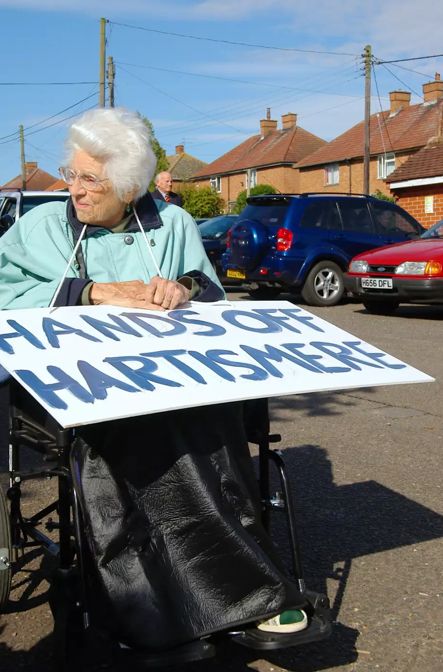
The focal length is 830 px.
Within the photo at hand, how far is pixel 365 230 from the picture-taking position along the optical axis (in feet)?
47.7

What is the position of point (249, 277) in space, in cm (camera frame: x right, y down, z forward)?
(47, -99, 1394)

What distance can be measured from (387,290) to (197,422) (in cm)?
978

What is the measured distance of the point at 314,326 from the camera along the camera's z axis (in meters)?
3.14

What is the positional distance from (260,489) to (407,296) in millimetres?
9134

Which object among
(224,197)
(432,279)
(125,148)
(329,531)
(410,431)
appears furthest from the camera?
(224,197)

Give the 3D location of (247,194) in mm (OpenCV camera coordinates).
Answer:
(1753, -9565, 55905)

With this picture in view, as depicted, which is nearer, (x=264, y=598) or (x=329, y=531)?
(x=264, y=598)

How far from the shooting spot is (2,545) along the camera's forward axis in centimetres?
295

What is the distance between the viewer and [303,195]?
556 inches

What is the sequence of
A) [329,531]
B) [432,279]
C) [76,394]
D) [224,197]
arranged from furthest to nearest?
[224,197], [432,279], [329,531], [76,394]

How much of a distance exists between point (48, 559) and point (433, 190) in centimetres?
2453

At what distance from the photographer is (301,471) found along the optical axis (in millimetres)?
4854

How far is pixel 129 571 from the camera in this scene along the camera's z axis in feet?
8.01

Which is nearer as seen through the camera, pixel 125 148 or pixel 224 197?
pixel 125 148

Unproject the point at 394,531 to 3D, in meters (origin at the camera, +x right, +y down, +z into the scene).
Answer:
(0.82, 0.93, 3.95)

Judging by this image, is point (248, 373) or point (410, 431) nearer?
point (248, 373)

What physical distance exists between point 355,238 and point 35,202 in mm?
5445

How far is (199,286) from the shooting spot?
3246 millimetres

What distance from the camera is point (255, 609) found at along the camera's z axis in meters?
2.38

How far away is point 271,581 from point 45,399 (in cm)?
85

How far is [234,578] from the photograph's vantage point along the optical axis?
2407 mm

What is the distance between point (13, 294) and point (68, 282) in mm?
219
